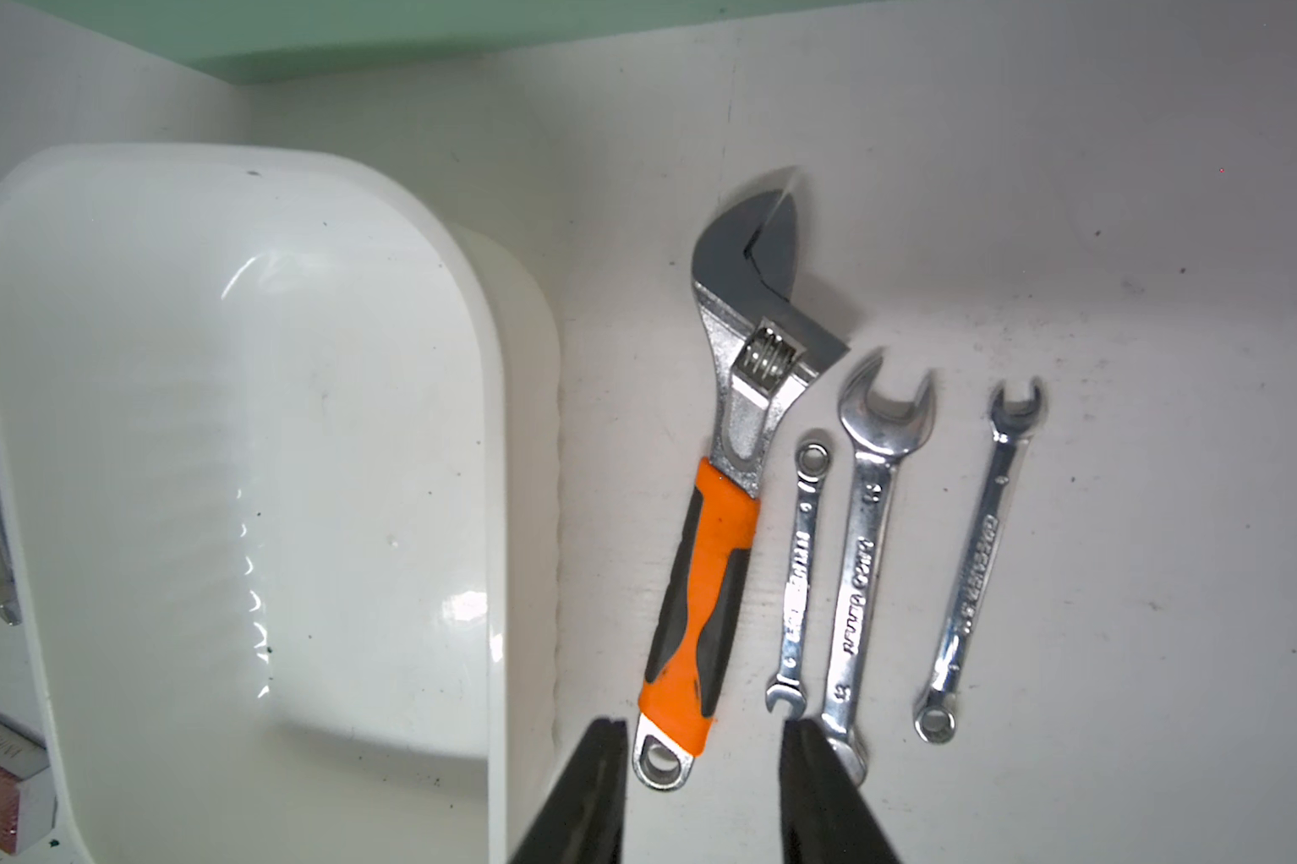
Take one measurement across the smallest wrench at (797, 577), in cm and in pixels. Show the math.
Real span ≈ 9.8 cm
Opposite edges: (784, 715), (811, 434)
Span in the image = √((811 - 784)² + (715 - 434)²) = 282 px
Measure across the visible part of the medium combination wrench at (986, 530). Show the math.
Real span ≈ 11.4 cm
Opposite edges: (934, 743), (1018, 402)
Span in the image = √((1018 - 934)² + (743 - 402)²) = 351 px
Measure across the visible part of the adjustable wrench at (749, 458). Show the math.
Real span ≈ 15.2 cm
Opposite edges: (722, 682), (783, 192)
Span in the image = √((783 - 722)² + (682 - 192)²) = 494 px
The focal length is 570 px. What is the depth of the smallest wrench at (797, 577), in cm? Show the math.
Depth = focal length × real span / span in the image = 570 × 9.8 / 282 = 19.8 cm
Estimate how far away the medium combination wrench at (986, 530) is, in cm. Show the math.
Depth = focal length × real span / span in the image = 570 × 11.4 / 351 = 18.5 cm
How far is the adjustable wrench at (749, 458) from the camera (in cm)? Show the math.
Depth = focal length × real span / span in the image = 570 × 15.2 / 494 = 17.5 cm
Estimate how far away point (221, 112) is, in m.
0.201
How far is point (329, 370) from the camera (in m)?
0.210
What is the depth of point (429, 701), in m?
0.232
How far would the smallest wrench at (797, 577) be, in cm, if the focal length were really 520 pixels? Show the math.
Depth = focal length × real span / span in the image = 520 × 9.8 / 282 = 18.1 cm
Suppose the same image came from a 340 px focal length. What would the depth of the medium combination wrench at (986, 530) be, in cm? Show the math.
Depth = focal length × real span / span in the image = 340 × 11.4 / 351 = 11.0 cm
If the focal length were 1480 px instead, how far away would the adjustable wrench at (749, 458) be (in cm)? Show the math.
Depth = focal length × real span / span in the image = 1480 × 15.2 / 494 = 45.5 cm
